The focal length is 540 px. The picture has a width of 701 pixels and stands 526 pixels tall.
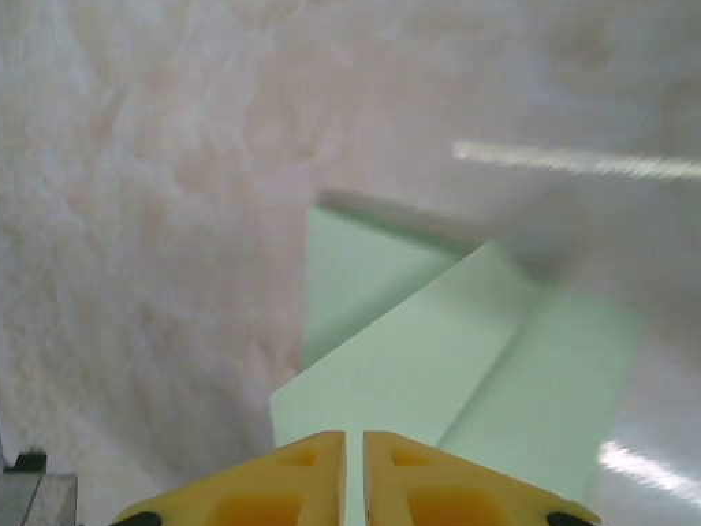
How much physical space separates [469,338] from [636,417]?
41mm

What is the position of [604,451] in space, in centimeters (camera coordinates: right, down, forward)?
(5.6, 4.2, 11.9)

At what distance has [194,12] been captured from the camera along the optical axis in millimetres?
192

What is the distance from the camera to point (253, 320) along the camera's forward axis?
0.661 feet

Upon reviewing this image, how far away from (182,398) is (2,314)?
29.8cm

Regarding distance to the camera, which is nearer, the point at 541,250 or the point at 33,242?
the point at 541,250

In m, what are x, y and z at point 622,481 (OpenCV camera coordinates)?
(0.060, 0.048, 0.117)

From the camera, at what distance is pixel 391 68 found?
0.455 feet

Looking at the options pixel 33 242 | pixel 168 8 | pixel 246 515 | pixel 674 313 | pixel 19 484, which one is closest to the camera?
pixel 246 515

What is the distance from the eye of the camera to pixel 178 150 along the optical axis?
8.47 inches

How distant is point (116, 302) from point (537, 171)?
0.783ft

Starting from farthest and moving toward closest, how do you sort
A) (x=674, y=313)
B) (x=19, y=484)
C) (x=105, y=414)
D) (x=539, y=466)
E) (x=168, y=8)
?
(x=105, y=414), (x=168, y=8), (x=19, y=484), (x=539, y=466), (x=674, y=313)

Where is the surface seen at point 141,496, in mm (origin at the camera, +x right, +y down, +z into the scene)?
(-122, 136, 313)

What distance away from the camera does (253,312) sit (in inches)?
7.89

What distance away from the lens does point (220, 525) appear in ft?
0.223

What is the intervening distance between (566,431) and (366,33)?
112 mm

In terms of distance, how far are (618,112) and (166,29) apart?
0.564ft

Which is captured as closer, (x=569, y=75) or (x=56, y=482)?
(x=569, y=75)

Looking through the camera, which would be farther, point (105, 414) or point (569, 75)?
point (105, 414)

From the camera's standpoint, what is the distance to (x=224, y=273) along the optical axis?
209mm

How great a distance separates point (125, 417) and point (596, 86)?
295 millimetres

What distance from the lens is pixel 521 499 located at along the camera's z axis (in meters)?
0.067

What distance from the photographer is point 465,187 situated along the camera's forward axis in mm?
130
